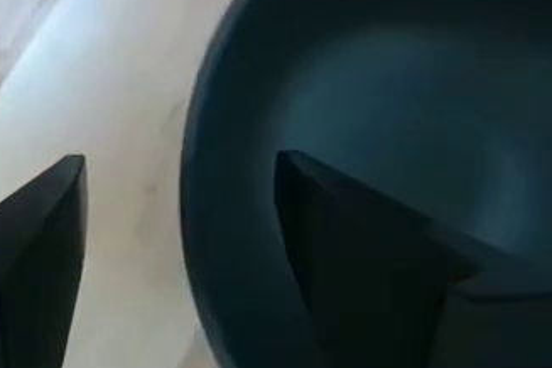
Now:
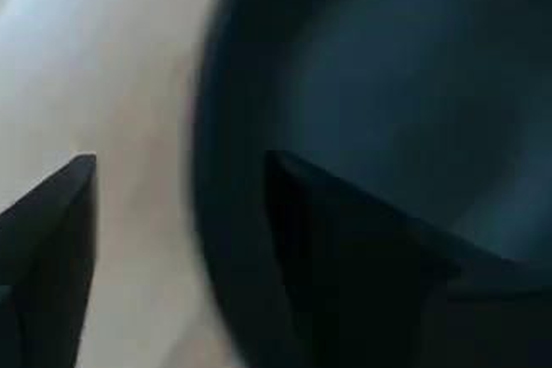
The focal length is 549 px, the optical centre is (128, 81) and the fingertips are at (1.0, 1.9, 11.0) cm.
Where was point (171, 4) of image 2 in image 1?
[165, 62]
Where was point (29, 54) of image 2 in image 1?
[38, 107]
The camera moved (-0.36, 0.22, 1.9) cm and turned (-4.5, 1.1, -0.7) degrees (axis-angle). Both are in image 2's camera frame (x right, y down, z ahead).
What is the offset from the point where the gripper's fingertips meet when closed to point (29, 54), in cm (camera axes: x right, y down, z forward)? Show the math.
Same point in image 1: (38, 107)
Lens distortion: small, but the shift is too small to rely on once the turn is undone
Depth by eye ≈ 16.8 cm
Right of the camera = (x − centre x) × depth / focal length = (29 − 128) × 16.8 / 549 = -3.0 cm
Down from the camera = (y − centre y) × depth / focal length = (54 − 81) × 16.8 / 549 = -0.8 cm
Offset = (right, down, depth) − fingertips = (-3.0, -0.8, 16.8) − (1.0, 1.9, 11.0) = (-4.0, -2.7, 5.8) cm
Between the fingers? no
